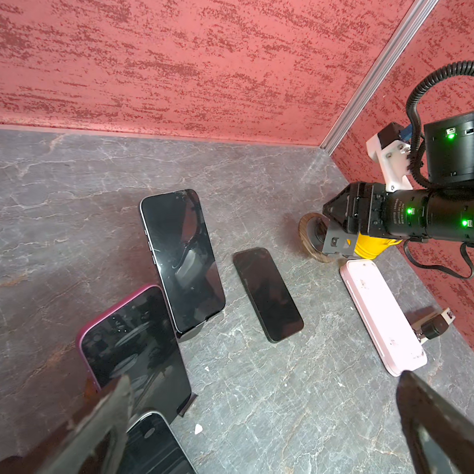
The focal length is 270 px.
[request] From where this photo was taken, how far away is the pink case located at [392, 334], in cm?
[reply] Roughly 47.1 cm.
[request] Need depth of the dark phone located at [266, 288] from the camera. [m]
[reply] Roughly 0.438 m.
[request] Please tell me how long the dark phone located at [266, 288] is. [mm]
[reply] Roughly 147 mm.
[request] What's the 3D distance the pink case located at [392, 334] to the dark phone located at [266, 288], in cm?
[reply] Roughly 24.0 cm.
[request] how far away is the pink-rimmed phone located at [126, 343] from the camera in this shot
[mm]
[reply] Roughly 215 mm.
